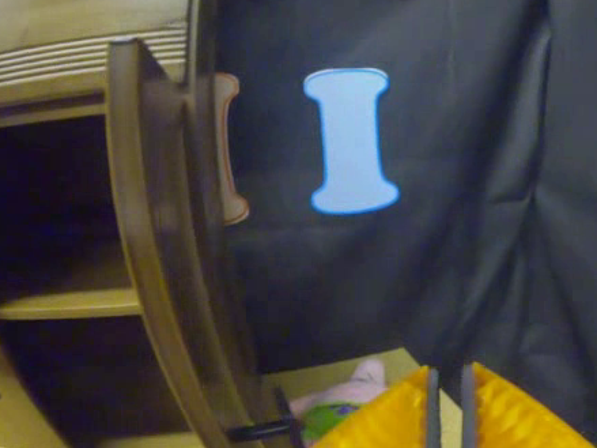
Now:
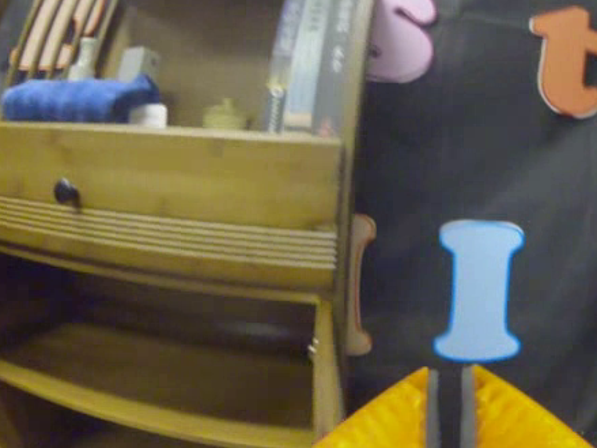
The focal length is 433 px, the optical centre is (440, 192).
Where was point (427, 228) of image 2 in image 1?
[291, 80]
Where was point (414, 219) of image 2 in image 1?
[277, 74]
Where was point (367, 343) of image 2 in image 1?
[244, 209]
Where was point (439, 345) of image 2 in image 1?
[317, 199]
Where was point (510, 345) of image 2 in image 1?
[389, 192]
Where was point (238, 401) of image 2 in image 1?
[120, 270]
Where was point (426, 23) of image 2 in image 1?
out of view
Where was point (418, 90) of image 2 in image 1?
out of view
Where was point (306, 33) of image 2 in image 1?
out of view
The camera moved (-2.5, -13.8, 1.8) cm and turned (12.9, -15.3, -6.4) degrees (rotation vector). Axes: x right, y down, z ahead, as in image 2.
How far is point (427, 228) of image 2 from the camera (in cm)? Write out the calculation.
In image 1: (291, 80)
Lens distortion: too large to triangulate
Depth by eye ~ 77.1 cm
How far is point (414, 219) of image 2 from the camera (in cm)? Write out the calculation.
In image 1: (277, 74)
Lens distortion: too large to triangulate
Depth by eye ~ 76.7 cm
